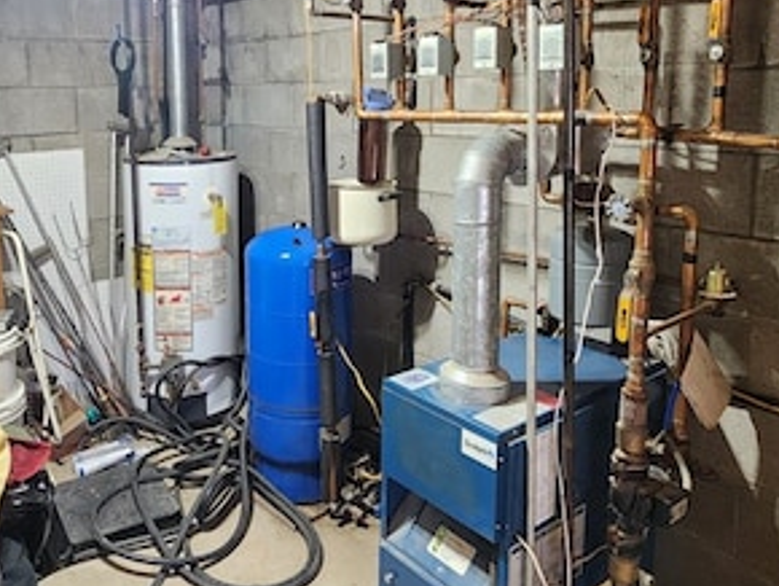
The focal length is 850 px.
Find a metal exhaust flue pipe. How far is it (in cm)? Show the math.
Location: (479, 270)
Edges: (471, 404), (490, 133)
Span in the image = √((490 - 471)² + (404 - 133)²) = 272 px
Real span ≈ 56.4 cm
Depth = focal length × real span / span in the image = 850 × 56.4 / 272 = 176.2 cm
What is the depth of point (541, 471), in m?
1.651
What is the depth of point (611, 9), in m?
2.015
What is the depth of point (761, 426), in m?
1.850
